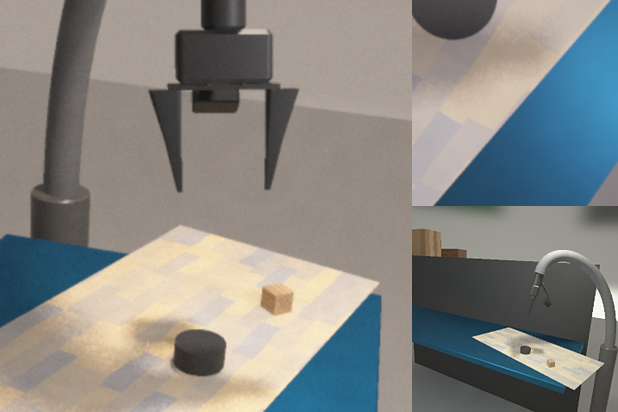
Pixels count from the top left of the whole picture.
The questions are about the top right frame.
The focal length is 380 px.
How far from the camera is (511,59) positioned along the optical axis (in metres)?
0.288

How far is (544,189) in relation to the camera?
0.372 metres

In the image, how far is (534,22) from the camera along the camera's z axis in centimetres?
27.5

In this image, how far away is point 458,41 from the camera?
27.4 centimetres

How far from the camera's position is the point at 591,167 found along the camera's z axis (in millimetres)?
363

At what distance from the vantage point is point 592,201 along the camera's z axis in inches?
61.86

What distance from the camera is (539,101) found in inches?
12.33
